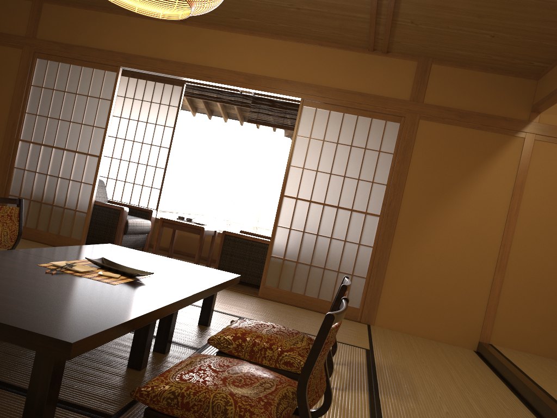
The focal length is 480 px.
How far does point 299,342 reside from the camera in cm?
271

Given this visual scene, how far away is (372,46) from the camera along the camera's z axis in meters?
4.36

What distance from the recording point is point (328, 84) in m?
4.55

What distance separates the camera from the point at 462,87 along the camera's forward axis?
436 centimetres

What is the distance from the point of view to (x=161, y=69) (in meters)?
4.82

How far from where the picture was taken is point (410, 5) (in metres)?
3.49

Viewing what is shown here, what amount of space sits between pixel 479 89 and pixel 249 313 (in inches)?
112

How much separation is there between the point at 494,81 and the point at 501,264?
1.63 metres

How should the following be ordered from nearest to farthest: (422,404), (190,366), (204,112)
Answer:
1. (190,366)
2. (422,404)
3. (204,112)

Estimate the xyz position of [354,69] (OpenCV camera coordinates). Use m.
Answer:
(0.72, -1.39, 4.52)

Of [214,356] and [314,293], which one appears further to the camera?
[314,293]

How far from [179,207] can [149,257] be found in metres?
9.85

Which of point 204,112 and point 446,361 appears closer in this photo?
point 446,361

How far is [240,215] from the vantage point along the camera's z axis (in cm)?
1265

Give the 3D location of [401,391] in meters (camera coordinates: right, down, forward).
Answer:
(0.70, 0.97, 2.73)

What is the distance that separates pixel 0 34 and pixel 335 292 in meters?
5.36

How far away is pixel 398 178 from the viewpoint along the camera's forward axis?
174 inches

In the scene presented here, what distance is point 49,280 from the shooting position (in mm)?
2032

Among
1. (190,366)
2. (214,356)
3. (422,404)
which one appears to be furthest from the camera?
(422,404)

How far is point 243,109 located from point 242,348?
5.85 m

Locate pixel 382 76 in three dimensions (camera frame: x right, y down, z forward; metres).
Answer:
(0.96, -1.32, 4.47)

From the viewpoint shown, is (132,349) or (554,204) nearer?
(132,349)

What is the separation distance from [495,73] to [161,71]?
315 centimetres
